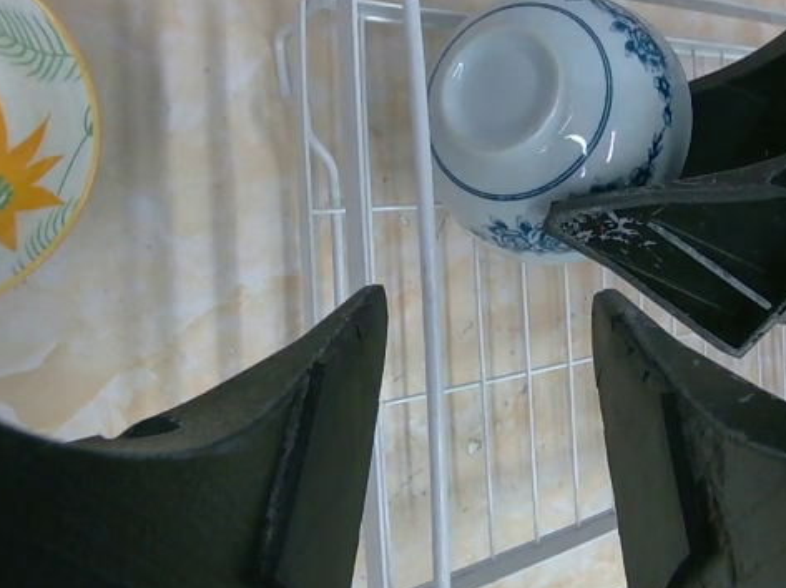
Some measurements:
Which way is the green-patterned bowl near (22, 107) from the gripper, left or right?
left

Which way is the white bowl near (562, 98) from the gripper, left or right?
right

depth from camera for the white bowl near (562, 98)
Use mm.
220 millimetres

Compute the distance along the gripper's forward axis from the finger tips to the green-patterned bowl near (22, 107). Use mm.
92 millimetres

